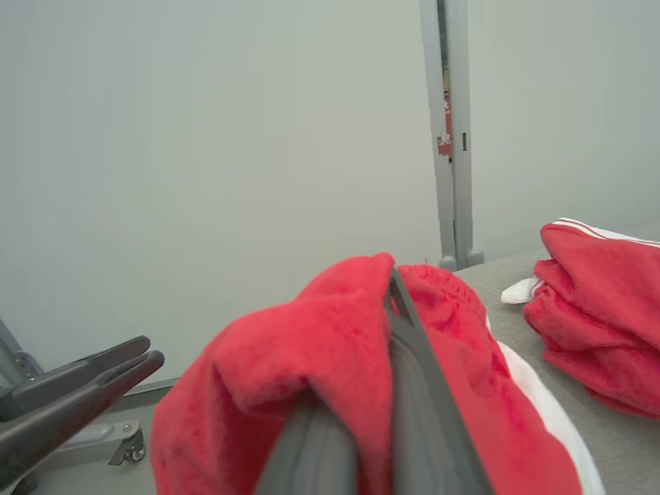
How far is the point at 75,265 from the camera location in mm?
698

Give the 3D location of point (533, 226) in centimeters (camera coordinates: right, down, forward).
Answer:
(45.6, -4.6, 71.6)

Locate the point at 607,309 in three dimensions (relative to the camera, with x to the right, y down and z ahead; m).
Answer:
(0.193, 0.043, 0.215)

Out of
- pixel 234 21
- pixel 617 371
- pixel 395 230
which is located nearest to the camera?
pixel 617 371

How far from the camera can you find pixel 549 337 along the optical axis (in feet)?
0.850

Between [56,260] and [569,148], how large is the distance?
3.466ft

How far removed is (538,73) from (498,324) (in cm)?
53.3

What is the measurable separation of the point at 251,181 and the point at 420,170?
33.0 centimetres

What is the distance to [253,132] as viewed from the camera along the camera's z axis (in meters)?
0.619

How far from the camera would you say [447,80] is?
2.000 feet

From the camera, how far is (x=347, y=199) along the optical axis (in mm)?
677

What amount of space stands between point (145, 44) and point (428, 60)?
18.57 inches

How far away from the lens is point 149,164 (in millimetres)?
631

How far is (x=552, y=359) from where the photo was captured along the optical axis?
0.844 feet

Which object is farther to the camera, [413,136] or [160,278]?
[160,278]

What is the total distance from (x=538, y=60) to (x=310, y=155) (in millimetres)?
465

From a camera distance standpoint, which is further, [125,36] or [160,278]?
[160,278]

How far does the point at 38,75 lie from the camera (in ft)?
1.847

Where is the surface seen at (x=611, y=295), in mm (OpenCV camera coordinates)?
(201, 35, 220)

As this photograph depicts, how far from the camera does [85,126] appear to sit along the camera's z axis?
598 mm

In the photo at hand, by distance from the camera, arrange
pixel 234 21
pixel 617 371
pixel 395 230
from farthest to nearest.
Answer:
pixel 395 230
pixel 234 21
pixel 617 371

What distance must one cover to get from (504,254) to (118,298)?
84.1 cm

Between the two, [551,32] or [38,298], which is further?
[38,298]
